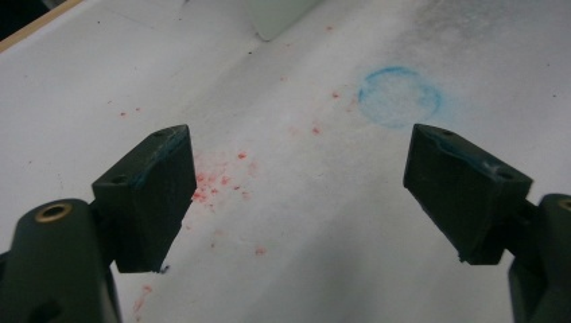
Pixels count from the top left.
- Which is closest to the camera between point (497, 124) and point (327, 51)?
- Point (497, 124) is closer.
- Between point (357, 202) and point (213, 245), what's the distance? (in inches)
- roughly 3.0 inches
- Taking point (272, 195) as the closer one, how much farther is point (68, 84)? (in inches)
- Around 4.1 inches, I think.
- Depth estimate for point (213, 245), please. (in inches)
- Close to 5.8 inches.
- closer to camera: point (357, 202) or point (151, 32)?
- Pretty sure it's point (357, 202).
